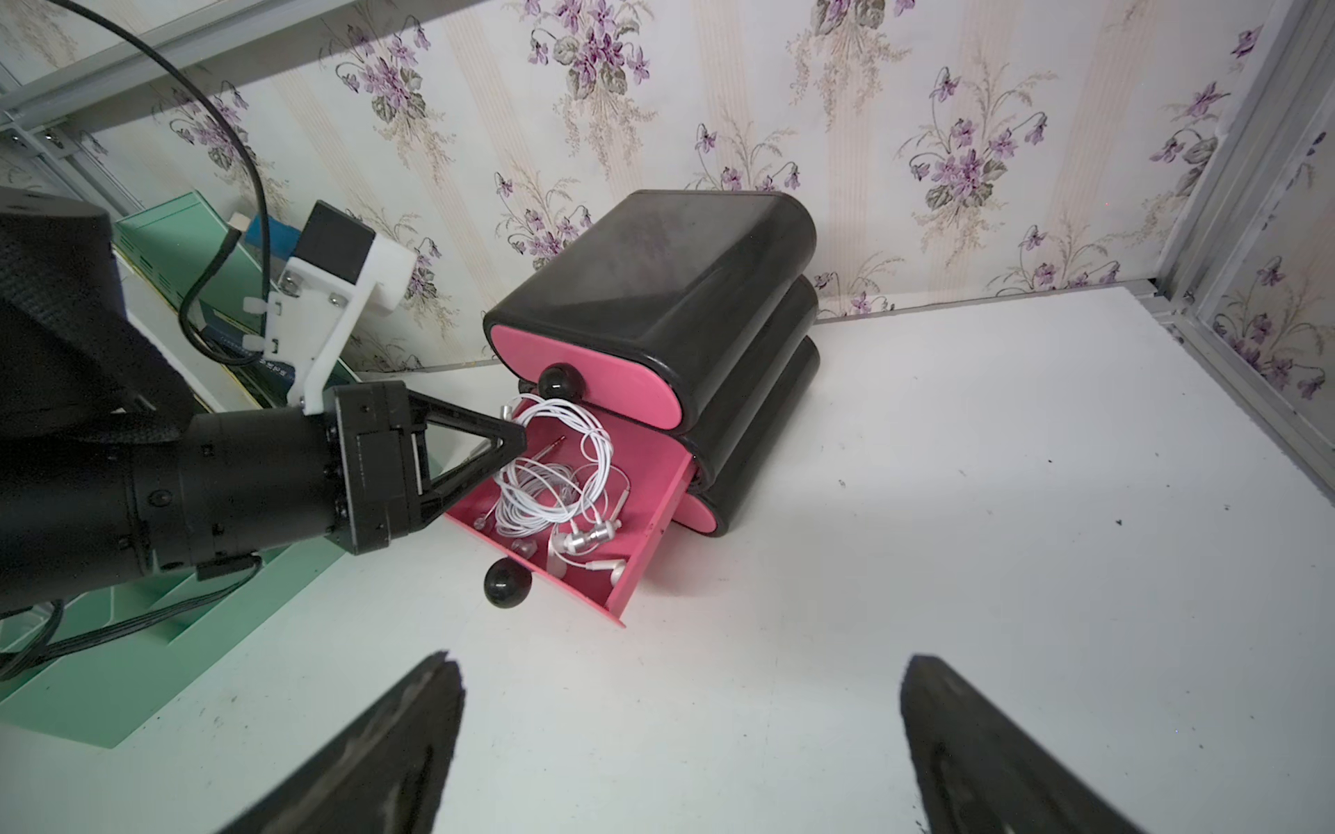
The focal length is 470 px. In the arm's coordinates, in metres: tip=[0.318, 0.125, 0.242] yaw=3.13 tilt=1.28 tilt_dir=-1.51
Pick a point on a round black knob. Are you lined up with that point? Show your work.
Round black knob: at (507, 583)
Where the gripper would land, going straight down: below the picture
Error right in the picture ≈ -0.148 m
Error up in the picture ≈ 0.114 m
Picture right, in the arm's axes = (cos(yaw), sin(yaw)) = (cos(3.13), sin(3.13)) = (-1.000, 0.012)
Picture up, in the arm's axes = (-sin(yaw), cos(yaw)) = (-0.012, -1.000)
Move = error right × picture right + error up × picture up = -0.148 × (-1.000, 0.012) + 0.114 × (-0.012, -1.000) = (0.147, -0.116) m
Goal = tip + move = (0.318, 0.125) + (0.147, -0.116) = (0.465, 0.009) m
Length of the move = √(0.147² + (-0.116)²) = 0.187 m
Lined up (within 0.02 m)? 0.187 ≥ 0.02, so no
